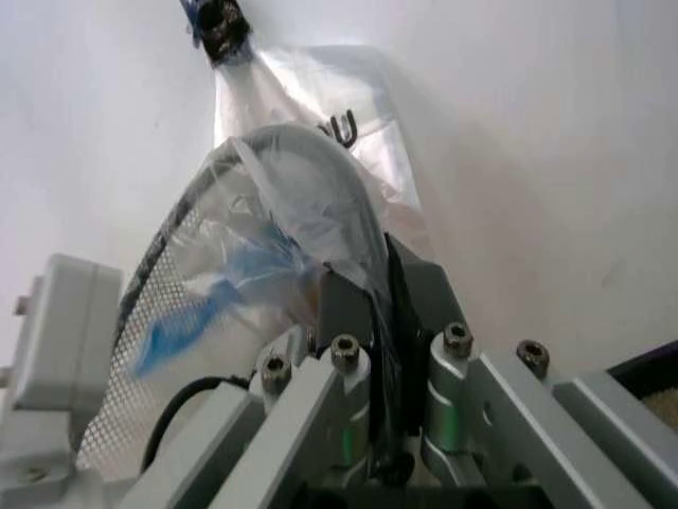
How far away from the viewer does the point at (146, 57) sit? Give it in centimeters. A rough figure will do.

About 41 cm

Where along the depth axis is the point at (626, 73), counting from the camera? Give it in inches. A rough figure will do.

About 14 in

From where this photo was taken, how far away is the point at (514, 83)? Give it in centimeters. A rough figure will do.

About 38 cm

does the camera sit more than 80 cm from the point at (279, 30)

No

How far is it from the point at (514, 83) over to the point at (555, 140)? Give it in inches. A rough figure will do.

About 3 in

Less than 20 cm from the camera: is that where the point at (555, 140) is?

No

